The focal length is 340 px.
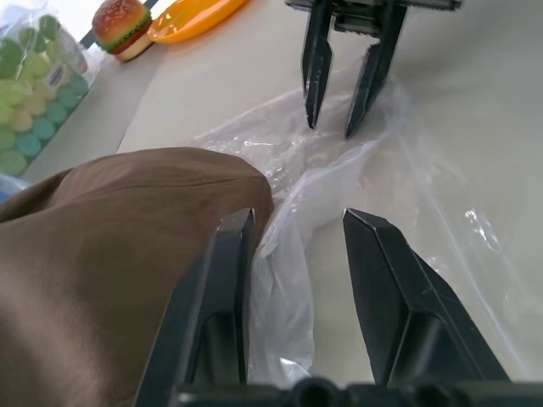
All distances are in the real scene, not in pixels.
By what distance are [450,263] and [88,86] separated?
0.580 meters

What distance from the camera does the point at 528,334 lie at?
0.355ft

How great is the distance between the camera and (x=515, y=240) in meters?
0.125

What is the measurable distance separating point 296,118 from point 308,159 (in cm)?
4.3

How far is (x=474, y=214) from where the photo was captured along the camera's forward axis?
137mm

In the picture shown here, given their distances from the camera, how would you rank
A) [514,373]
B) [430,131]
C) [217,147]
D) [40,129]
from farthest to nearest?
[40,129] > [217,147] > [430,131] > [514,373]

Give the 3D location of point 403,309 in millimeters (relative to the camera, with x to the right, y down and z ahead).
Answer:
(25, 20, 63)

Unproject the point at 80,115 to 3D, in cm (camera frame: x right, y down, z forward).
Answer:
(-26.9, -12.5, 46.7)

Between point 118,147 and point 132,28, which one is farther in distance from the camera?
point 132,28

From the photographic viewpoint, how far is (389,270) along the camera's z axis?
0.227ft

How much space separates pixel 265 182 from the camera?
186mm

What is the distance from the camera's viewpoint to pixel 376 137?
0.601 feet

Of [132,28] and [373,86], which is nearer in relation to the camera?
[373,86]

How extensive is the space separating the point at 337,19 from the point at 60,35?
0.465m

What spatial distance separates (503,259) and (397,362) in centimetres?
8.3

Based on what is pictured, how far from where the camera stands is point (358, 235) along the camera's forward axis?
0.090 m

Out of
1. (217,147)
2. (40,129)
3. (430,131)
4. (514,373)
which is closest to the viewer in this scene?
(514,373)

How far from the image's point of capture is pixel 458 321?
0.061 meters

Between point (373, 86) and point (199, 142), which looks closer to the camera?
point (373, 86)

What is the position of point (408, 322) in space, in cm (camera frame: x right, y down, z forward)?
(2.6, 2.2, 6.3)

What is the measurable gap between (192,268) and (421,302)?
0.046 meters

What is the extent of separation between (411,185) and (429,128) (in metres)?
0.036

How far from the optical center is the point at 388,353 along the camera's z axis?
6.9 centimetres
